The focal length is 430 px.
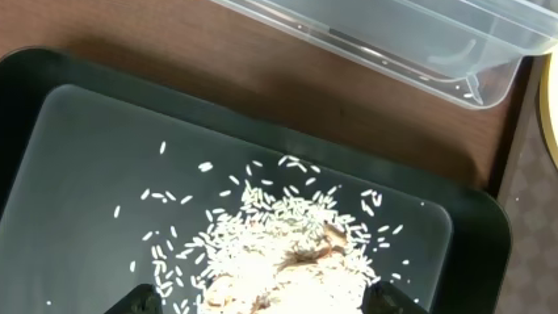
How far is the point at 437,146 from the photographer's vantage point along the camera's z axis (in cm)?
25.8

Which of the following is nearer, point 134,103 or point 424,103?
point 134,103

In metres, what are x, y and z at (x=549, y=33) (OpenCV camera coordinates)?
(0.100, -0.046, 0.162)

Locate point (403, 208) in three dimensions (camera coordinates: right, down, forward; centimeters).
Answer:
(7.2, 3.0, 25.2)

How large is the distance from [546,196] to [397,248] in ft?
0.32

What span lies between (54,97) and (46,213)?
0.07m

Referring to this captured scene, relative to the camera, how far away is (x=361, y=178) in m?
0.25

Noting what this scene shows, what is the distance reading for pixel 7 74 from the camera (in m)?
0.20

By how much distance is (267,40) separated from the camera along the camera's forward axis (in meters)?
0.25

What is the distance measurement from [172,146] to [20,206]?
0.09 meters

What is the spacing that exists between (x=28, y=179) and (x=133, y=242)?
6.9 cm

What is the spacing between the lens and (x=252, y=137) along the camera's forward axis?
238 millimetres

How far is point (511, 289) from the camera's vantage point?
0.26m

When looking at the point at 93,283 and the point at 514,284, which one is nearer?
the point at 93,283

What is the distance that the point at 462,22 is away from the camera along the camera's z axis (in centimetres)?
18.1

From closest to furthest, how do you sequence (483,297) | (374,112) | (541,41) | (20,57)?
(541,41), (20,57), (483,297), (374,112)

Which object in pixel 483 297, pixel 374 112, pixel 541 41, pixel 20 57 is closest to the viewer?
pixel 541 41

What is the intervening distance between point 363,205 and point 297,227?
4.0cm

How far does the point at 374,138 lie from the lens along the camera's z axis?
25.5 centimetres

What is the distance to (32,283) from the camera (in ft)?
0.75

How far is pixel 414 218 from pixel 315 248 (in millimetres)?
61

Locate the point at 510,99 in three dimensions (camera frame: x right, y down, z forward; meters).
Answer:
(0.139, -0.035, 0.263)
